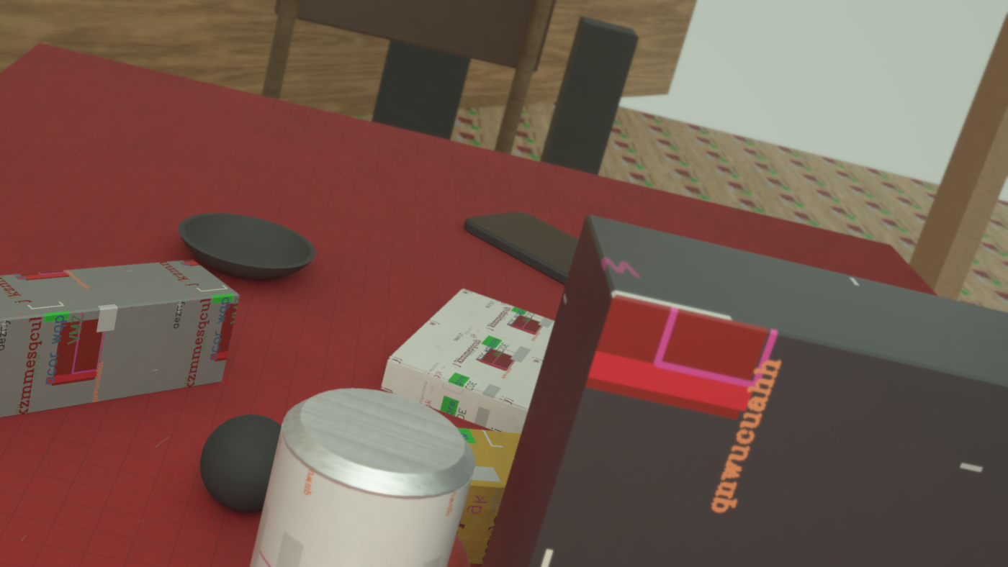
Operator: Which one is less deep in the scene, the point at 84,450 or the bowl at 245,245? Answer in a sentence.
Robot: Looking at the point at 84,450 and the bowl at 245,245, the camera sits closer to the point at 84,450.
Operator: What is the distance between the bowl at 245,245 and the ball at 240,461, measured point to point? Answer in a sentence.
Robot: The direct distance between the bowl at 245,245 and the ball at 240,461 works out to 29.8cm.
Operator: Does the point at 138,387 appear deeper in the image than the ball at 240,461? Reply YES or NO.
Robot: YES
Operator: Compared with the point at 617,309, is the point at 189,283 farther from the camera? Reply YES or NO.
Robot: YES
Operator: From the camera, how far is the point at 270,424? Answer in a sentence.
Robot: In this image, the depth of the point at 270,424 is roughly 54.7cm.
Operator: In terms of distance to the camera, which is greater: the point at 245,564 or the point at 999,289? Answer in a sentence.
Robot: Between the point at 999,289 and the point at 245,564, the one that lies farther from the camera is the point at 999,289.
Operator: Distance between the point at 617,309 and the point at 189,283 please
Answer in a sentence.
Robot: The estimated distance from the point at 189,283 to the point at 617,309 is 35.4cm.
